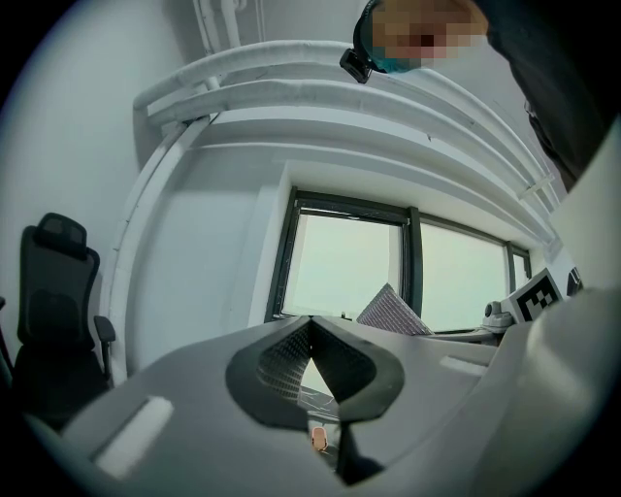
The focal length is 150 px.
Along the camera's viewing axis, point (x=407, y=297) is 83 centimetres out.
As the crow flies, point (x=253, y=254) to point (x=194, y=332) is 49 centimetres.
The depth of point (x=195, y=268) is 62 centimetres.
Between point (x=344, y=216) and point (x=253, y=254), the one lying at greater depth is point (x=344, y=216).
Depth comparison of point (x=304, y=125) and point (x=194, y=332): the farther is point (x=304, y=125).
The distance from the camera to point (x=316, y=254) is 99 centimetres.
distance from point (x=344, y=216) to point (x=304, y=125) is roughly 65 centimetres
